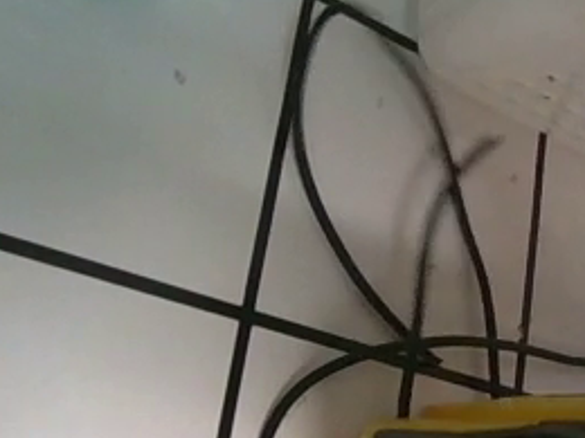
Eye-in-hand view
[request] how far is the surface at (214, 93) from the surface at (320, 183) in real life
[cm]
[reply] 3.9 cm
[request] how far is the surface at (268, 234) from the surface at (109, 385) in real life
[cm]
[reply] 5.9 cm
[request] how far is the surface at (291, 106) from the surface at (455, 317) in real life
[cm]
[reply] 8.1 cm
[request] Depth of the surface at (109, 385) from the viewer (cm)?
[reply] 21.1 cm
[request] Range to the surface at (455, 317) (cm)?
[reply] 27.0 cm
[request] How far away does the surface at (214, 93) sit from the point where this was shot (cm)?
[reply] 24.2 cm
